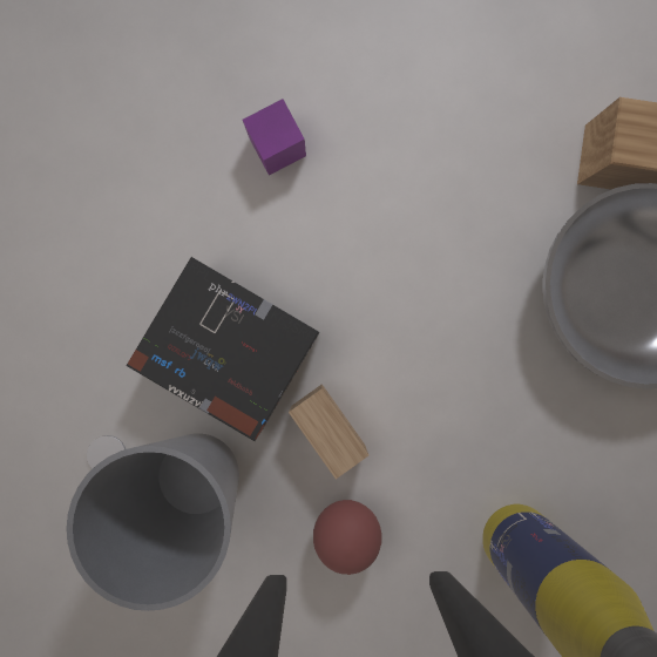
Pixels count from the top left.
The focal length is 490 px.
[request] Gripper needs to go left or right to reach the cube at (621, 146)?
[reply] Right
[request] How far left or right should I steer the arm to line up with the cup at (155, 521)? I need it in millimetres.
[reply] 113 millimetres to the left
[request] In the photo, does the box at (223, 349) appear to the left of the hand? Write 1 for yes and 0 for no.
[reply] 1
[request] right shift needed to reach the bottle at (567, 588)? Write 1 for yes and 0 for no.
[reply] 1
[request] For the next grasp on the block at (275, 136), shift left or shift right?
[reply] Left
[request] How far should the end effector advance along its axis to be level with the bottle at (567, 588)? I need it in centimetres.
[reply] 7.9 centimetres
